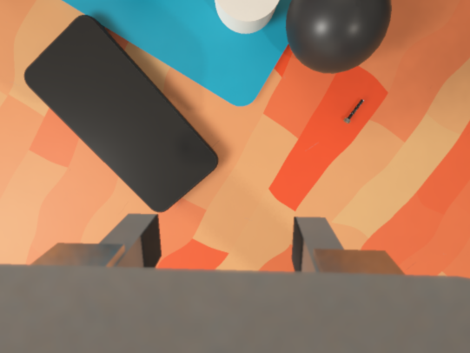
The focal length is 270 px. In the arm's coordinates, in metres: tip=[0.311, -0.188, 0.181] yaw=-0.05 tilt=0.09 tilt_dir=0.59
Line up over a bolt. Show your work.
Bolt: pixel (353, 112)
Going straight down, the gripper lands at: (228, 170)
Gap right in the image: about 0.107 m
Gap up in the image: about 0.050 m
Image right, in the arm's axes = (cos(yaw), sin(yaw)) = (cos(-0.05), sin(-0.05)) = (0.999, -0.050)
Image up, in the arm's axes = (-sin(yaw), cos(yaw)) = (0.050, 0.999)
Move = gap right * image right + gap up * image up = 0.107 * (0.999, -0.050) + 0.050 * (0.050, 0.999) = (0.109, 0.045) m
New position = tip + move = (0.311, -0.188) + (0.109, 0.045) = (0.420, -0.143) m
Distance to move = sqrt(0.109^2 + 0.045^2) = 0.118 m
Lined up already (within 0.02 m)? 0.118 >= 0.02, so no
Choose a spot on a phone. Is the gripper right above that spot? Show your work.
Phone: pixel (120, 114)
Going straight down, the gripper lands at: (228, 170)
Gap right in the image: about -0.086 m
Gap up in the image: about 0.050 m
Image right, in the arm's axes = (cos(yaw), sin(yaw)) = (cos(-0.05), sin(-0.05)) = (0.999, -0.050)
Image up, in the arm's axes = (-sin(yaw), cos(yaw)) = (0.050, 0.999)
Move = gap right * image right + gap up * image up = -0.086 * (0.999, -0.050) + 0.050 * (0.050, 0.999) = (-0.083, 0.054) m
New position = tip + move = (0.311, -0.188) + (-0.083, 0.054) = (0.228, -0.134) m
Distance to move = sqrt((-0.083)^2 + 0.054^2) = 0.099 m
Lined up (within 0.02 m)? 0.099 >= 0.02, so no
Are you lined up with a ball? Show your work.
Ball: pixel (338, 16)
Going straight down, the gripper lands at: (228, 170)
Gap right in the image: about 0.064 m
Gap up in the image: about 0.105 m
Image right, in the arm's axes = (cos(yaw), sin(yaw)) = (cos(-0.05), sin(-0.05)) = (0.999, -0.050)
Image up, in the arm's axes = (-sin(yaw), cos(yaw)) = (0.050, 0.999)
Move = gap right * image right + gap up * image up = 0.064 * (0.999, -0.050) + 0.105 * (0.050, 0.999) = (0.069, 0.102) m
New position = tip + move = (0.311, -0.188) + (0.069, 0.102) = (0.380, -0.086) m
Distance to move = sqrt(0.069^2 + 0.102^2) = 0.123 m
Lined up (within 0.02 m)? 0.123 >= 0.02, so no
